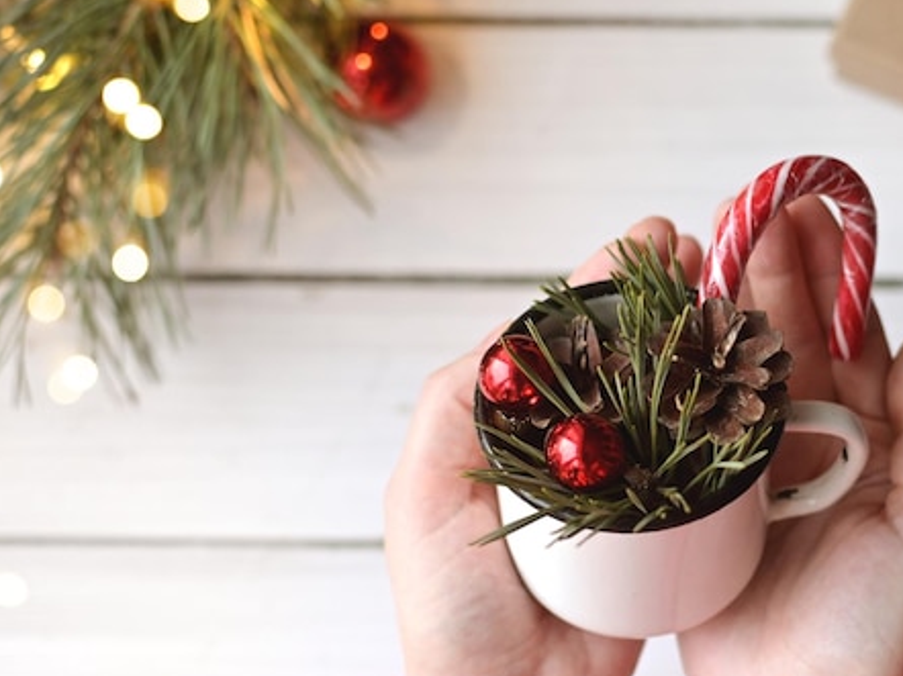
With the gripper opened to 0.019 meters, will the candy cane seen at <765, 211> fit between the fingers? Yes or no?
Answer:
No.
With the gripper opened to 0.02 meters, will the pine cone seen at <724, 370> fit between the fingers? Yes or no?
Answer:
No.
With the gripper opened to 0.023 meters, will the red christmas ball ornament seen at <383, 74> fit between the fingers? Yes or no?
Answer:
No.
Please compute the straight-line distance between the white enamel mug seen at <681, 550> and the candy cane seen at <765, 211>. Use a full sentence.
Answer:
From the white enamel mug seen at <681, 550> to the candy cane seen at <765, 211> it is 0.095 meters.
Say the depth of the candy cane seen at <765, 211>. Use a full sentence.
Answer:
The candy cane seen at <765, 211> is at a depth of 0.540 meters.
